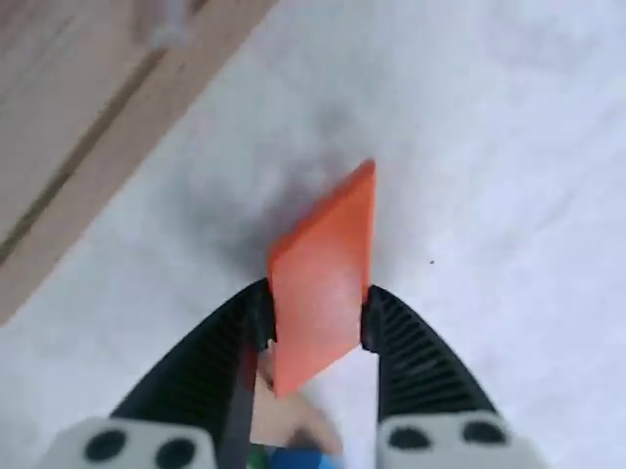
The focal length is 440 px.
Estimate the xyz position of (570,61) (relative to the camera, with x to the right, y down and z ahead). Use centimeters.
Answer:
(5.4, -3.8, 9.6)

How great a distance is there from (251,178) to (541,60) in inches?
2.78

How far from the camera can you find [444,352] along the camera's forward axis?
9.6 cm

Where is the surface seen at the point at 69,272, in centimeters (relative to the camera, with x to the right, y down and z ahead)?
(-7.0, 1.0, 12.1)

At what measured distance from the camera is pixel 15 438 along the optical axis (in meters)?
0.151

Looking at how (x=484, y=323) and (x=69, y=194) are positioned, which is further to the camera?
(x=484, y=323)

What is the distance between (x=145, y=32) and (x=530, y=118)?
0.287ft

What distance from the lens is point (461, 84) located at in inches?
3.89

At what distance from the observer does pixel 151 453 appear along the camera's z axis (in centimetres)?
7.1

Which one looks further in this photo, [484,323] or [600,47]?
[484,323]

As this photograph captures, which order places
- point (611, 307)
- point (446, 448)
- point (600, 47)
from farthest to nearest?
1. point (611, 307)
2. point (600, 47)
3. point (446, 448)

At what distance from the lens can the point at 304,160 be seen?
0.351ft

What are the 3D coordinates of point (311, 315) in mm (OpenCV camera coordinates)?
(-3, 21, 117)

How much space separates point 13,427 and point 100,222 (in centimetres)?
9.0

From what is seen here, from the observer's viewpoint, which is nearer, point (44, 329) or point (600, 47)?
point (600, 47)

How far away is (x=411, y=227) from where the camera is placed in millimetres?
114

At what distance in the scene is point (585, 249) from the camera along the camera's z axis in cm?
11.6

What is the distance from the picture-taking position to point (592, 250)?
4.59 inches

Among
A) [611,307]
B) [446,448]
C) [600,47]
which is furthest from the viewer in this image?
[611,307]

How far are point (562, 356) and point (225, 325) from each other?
99 mm

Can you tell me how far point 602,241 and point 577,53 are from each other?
1.92 inches

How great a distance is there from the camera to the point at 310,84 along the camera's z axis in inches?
3.90
